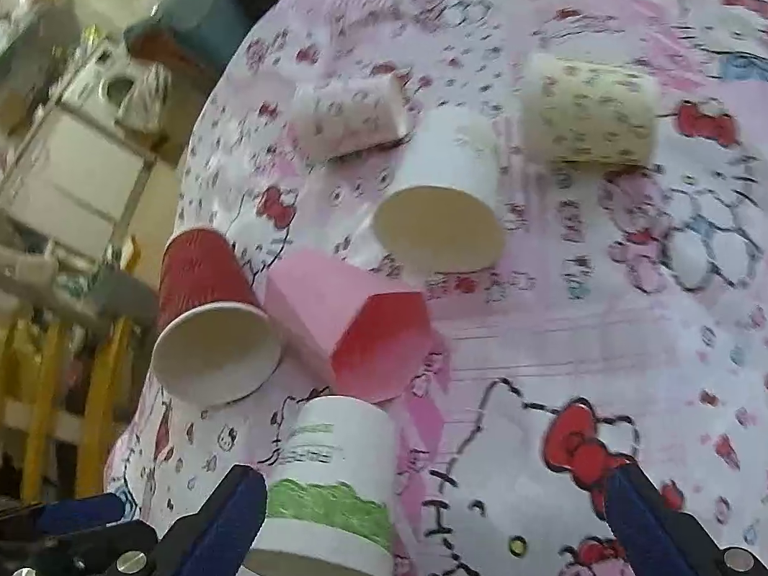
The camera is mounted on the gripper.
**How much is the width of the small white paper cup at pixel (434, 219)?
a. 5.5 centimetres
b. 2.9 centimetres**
a. 5.5 centimetres

